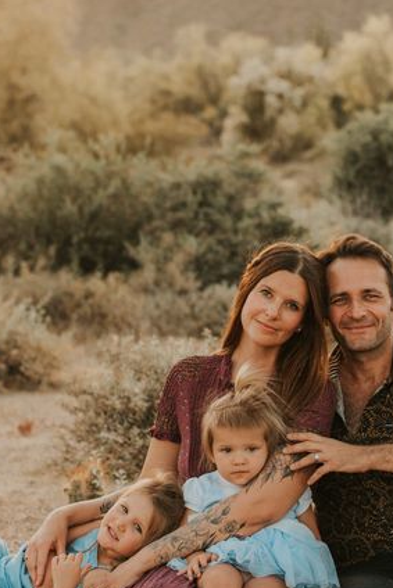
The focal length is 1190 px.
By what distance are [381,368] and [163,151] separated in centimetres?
2183

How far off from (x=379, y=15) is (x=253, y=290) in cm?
5785

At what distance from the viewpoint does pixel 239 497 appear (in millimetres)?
4138

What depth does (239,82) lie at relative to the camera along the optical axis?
103 ft

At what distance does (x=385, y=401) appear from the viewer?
4418 millimetres

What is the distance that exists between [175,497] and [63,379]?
6.15 meters

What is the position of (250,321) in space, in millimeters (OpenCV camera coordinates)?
(203, 102, 4470)

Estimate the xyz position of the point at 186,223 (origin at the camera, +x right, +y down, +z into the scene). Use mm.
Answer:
(-114, -825, 14147)

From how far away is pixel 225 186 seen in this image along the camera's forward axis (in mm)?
14481

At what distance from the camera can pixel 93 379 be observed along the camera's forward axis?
28.0 feet

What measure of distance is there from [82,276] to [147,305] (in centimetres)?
193

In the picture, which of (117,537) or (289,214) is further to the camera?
(289,214)

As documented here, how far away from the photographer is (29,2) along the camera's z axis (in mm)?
24587

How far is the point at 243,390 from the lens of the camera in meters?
4.31

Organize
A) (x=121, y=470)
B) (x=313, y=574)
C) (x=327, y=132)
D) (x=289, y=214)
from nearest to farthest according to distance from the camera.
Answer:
(x=313, y=574)
(x=121, y=470)
(x=289, y=214)
(x=327, y=132)

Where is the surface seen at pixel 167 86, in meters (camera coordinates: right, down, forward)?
(-0.78, -5.59, 32.58)

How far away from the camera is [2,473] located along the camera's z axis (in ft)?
25.4

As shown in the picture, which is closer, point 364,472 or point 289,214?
point 364,472

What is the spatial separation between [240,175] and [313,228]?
1.15m

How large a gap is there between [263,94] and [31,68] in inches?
326

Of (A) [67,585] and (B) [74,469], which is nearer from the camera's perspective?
(A) [67,585]

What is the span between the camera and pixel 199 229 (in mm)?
14014

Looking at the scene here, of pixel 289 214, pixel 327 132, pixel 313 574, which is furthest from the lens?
pixel 327 132
